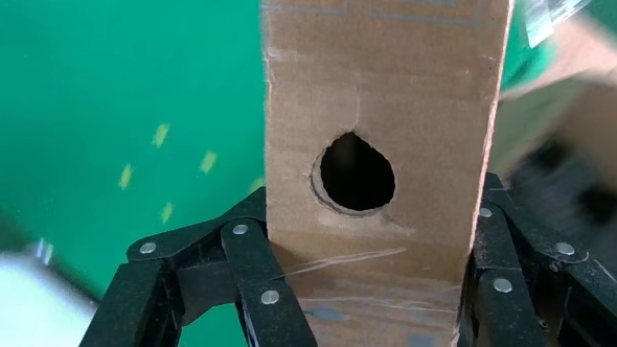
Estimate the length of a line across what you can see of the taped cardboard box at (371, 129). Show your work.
Real size ≈ 4.8 cm
Endpoints: (267, 129), (489, 129)
Size in the image = 489 - 267 = 222 px
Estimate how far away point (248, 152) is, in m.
0.506
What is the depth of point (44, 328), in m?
0.531
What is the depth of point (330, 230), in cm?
10.7
